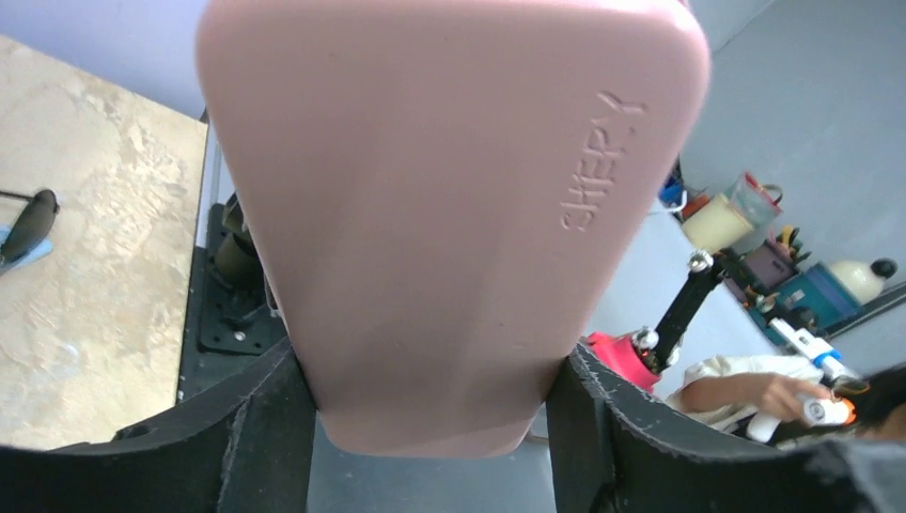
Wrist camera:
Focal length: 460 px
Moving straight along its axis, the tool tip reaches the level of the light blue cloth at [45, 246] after 19.6 centimeters.
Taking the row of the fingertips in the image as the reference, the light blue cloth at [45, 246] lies above it.
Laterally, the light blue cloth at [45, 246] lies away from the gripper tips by 35.7 centimeters to the left.
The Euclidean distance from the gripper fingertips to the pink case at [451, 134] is 9.3 centimeters.
